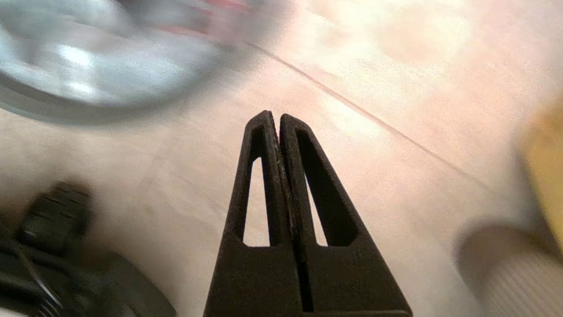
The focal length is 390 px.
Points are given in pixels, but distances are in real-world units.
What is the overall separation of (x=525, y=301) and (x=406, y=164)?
243 mm

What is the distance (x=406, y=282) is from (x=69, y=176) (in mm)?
610

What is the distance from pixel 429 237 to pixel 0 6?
0.68 metres

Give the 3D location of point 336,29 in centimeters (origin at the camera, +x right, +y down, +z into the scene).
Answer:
(7.1, -17.3, 51.8)

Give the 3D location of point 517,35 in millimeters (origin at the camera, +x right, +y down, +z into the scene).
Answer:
(322, -169, 551)

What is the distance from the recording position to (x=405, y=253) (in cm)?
70.8

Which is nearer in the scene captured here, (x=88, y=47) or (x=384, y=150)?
(x=88, y=47)

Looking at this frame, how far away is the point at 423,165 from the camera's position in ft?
2.07

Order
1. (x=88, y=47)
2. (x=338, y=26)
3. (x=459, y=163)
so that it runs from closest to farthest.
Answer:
(x=88, y=47) < (x=338, y=26) < (x=459, y=163)

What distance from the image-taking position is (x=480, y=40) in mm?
548

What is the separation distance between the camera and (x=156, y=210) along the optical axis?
0.61m

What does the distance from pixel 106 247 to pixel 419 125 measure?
21.14 inches

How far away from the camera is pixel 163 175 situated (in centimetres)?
58.5

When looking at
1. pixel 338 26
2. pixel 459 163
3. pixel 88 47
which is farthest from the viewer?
pixel 459 163

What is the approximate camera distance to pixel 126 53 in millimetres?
249

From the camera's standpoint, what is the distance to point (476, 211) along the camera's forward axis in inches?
26.94

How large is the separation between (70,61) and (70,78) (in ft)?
0.04

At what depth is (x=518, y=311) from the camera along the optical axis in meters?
0.58

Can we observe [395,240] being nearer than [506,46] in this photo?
No

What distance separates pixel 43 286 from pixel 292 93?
382 millimetres

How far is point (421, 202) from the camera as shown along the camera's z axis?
66.3cm

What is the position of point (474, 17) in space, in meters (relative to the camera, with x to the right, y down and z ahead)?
(0.257, -0.190, 0.532)
